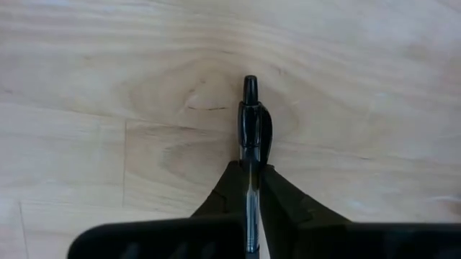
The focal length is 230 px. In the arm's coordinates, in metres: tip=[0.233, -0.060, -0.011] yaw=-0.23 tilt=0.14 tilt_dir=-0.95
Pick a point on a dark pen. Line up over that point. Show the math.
Dark pen: at (249, 150)
Where the gripper would land: (253, 172)
Error right in the image ≈ -0.003 m
Error up in the image ≈ 0.015 m
Image right, in the arm's axes = (cos(yaw), sin(yaw)) = (cos(-0.23), sin(-0.23)) = (0.974, -0.228)
Image up, in the arm's axes = (-sin(yaw), cos(yaw)) = (0.228, 0.974)
Move = error right * image right + error up * image up = -0.003 * (0.974, -0.228) + 0.015 * (0.228, 0.974) = (0.000, 0.015) m
Target = tip + move = (0.233, -0.060) + (0.000, 0.015) = (0.233, -0.045) m
Distance to move = sqrt(0.000^2 + 0.015^2) = 0.015 m
Lined up to begin with (within 0.02 m)? 0.015 < 0.02, so yes
